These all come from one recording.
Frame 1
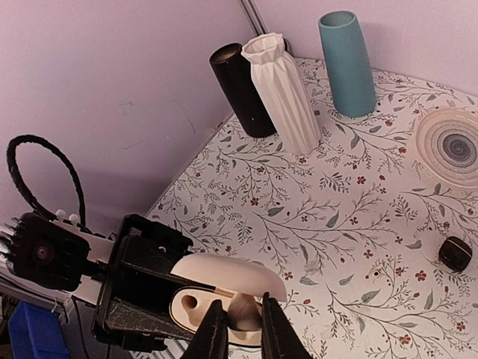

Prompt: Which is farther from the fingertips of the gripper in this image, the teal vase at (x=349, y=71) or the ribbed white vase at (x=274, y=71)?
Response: teal vase

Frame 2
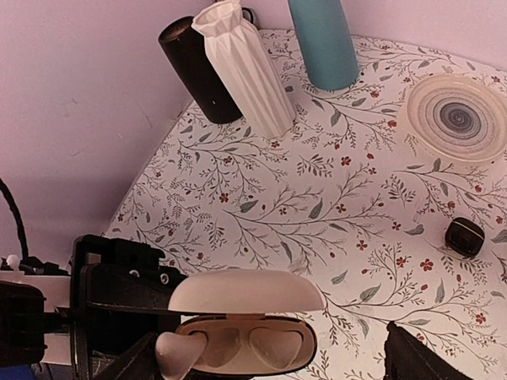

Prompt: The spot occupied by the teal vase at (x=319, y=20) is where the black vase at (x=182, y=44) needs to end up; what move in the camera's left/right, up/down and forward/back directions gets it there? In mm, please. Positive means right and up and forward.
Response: +208, +26, -19

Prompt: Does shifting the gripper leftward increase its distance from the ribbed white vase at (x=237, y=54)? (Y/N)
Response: N

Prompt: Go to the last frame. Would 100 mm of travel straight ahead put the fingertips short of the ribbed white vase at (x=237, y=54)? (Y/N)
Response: Y

